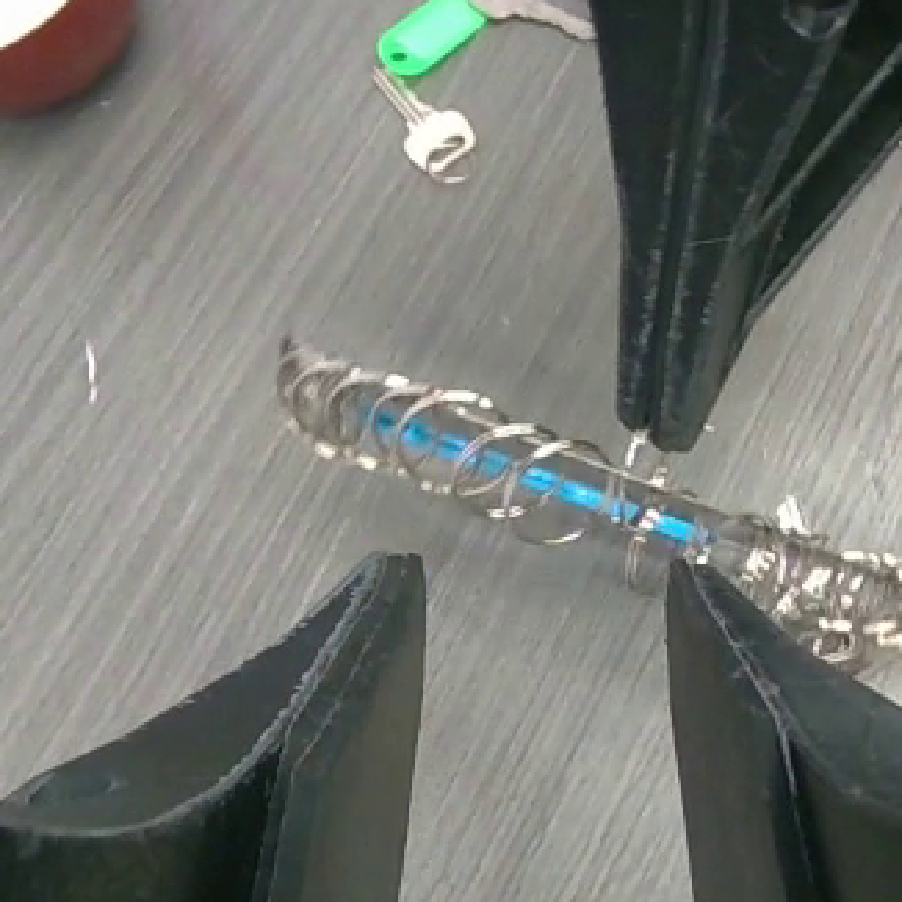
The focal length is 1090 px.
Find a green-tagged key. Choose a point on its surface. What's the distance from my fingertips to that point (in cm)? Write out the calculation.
Where the fingertips would meet: pixel (542, 579), depth ≈ 14.9 cm
Green-tagged key: pixel (444, 23), depth ≈ 40.7 cm
Ahead = object depth - fingertip depth = 40.7 - 14.9 = 25.8 cm
Right of the fingertips ≈ -4.3 cm
Down from the fingertips ≈ -17.7 cm
Total distance = √(ahead² + right² + down²) = √(25.8² + (-4.3)² + (-17.7)²) = 31.6 cm
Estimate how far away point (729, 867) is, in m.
0.098
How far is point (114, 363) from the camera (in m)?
0.377
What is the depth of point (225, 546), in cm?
35.3
